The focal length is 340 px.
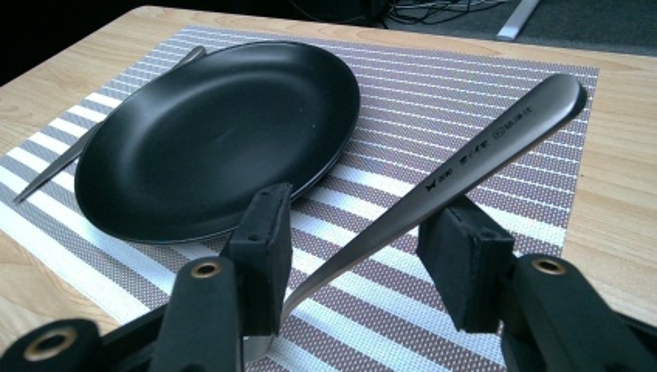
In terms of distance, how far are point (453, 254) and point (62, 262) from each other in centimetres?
25.5

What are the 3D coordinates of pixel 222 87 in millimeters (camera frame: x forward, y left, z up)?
(303, 95, 88)

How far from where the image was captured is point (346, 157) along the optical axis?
0.771 feet

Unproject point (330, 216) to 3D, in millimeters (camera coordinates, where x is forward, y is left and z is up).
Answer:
(206, -2, -19)

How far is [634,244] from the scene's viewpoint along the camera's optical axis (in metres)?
0.16

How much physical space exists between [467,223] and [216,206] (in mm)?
175

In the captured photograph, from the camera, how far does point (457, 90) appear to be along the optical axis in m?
0.26

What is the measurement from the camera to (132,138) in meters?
0.27

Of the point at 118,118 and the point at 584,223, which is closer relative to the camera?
the point at 584,223

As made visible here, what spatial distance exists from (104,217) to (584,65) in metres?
0.35

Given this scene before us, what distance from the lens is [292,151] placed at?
0.24 m

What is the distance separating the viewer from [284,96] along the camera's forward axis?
0.911 ft

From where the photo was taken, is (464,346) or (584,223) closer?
(464,346)

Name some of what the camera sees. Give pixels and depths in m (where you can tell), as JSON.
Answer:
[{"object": "black plate", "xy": [216, 132], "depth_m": 0.267}, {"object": "fork", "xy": [465, 166]}, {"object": "striped placemat", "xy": [496, 99], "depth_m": 0.244}]

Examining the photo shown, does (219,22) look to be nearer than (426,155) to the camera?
No

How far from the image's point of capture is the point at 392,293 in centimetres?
16.9

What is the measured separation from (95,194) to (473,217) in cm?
24.1

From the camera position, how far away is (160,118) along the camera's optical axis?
0.947 ft
